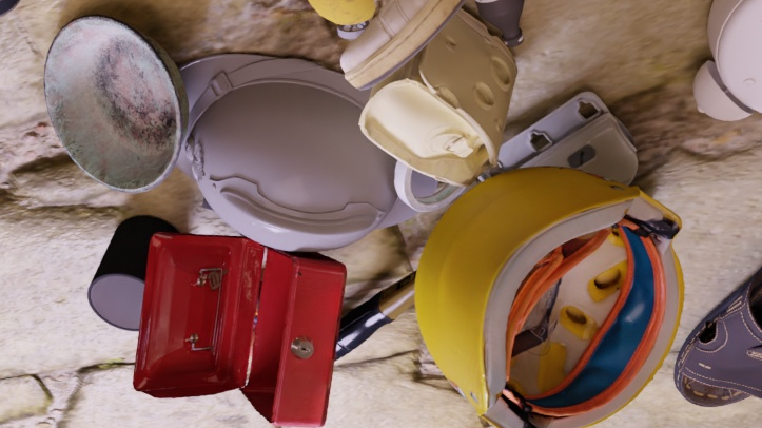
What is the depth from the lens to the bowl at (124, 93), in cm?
84.1
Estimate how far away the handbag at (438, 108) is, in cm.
75.8
